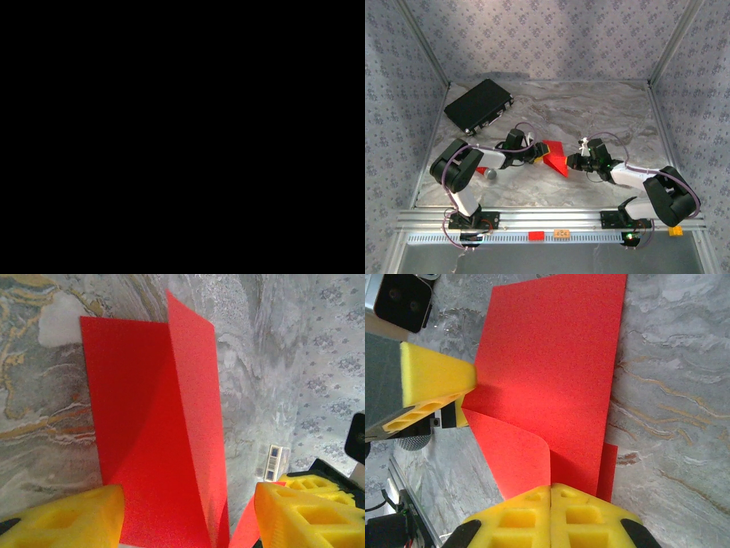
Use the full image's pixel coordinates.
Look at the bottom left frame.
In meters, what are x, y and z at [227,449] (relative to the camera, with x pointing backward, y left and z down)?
(-0.209, -0.040, 0.036)

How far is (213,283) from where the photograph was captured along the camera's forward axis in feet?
0.471

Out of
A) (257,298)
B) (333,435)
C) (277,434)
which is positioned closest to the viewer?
(257,298)

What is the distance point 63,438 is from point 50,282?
5.0 cm

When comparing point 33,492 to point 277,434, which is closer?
point 33,492

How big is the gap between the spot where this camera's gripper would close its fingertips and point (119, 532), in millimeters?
31

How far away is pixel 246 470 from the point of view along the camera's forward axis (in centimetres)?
27.1

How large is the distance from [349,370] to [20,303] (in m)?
0.680

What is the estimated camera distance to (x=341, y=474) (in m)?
0.194

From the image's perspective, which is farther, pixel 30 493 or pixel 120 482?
pixel 120 482

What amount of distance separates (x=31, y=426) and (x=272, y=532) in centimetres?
8.6

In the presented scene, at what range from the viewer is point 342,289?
54.0 cm

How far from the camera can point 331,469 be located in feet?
0.667

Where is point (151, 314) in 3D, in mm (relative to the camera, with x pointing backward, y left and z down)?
(-104, 16, -45)

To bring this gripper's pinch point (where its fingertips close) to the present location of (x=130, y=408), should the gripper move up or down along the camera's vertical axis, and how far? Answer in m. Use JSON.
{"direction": "up", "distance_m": 0.036}

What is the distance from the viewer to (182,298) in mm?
121

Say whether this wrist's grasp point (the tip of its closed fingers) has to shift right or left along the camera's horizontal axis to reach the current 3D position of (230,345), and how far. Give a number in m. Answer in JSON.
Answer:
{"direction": "right", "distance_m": 0.035}

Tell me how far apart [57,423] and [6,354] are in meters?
0.026

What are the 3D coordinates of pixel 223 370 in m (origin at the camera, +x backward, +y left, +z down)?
(-0.177, -0.030, -0.032)

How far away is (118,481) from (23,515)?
0.034m

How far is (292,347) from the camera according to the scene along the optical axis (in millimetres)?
393

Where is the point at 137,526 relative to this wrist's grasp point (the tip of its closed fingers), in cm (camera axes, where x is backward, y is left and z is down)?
(-0.6, 2.3, 1.6)

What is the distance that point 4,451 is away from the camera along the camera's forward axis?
64 mm

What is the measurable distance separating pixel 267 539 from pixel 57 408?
0.285 feet

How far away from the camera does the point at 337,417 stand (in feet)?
1.924

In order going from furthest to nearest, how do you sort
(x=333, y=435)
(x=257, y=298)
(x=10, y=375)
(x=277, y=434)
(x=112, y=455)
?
(x=333, y=435) > (x=277, y=434) > (x=257, y=298) > (x=112, y=455) > (x=10, y=375)
